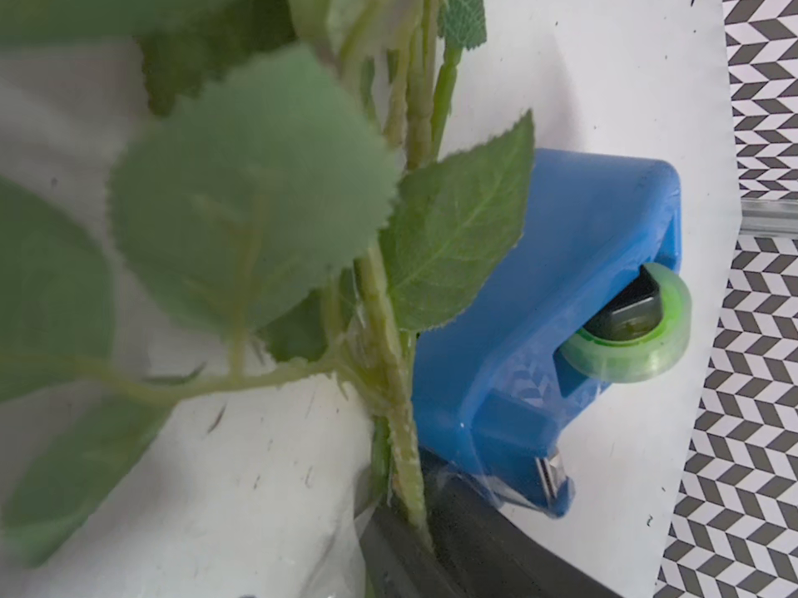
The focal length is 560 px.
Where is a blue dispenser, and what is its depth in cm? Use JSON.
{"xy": [500, 390], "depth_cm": 15.4}
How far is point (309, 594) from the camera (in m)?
0.160
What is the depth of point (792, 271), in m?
0.652
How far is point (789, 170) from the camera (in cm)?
60.1
